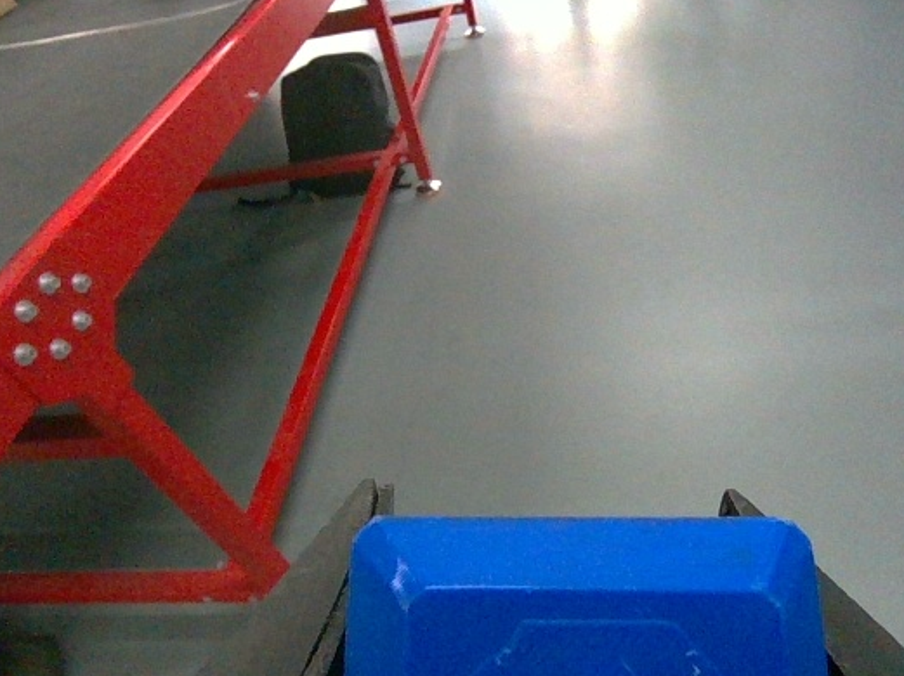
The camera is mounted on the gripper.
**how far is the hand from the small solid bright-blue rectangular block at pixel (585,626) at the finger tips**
Approximately 3.9 centimetres.

